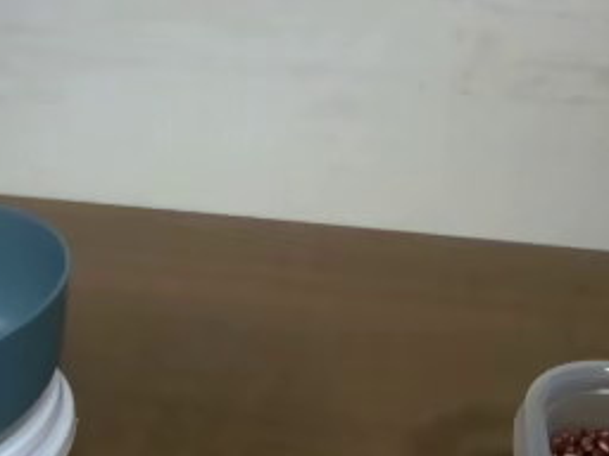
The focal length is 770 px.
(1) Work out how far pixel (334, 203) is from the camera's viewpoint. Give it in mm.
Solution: 640 millimetres.
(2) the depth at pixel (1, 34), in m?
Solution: 0.631 metres.
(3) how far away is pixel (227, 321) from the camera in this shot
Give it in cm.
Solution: 49.6 centimetres.
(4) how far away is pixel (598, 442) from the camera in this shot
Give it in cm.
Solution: 31.1 centimetres.
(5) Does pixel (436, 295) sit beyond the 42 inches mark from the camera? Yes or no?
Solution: No.
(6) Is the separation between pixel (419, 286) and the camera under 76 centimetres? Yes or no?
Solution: Yes.
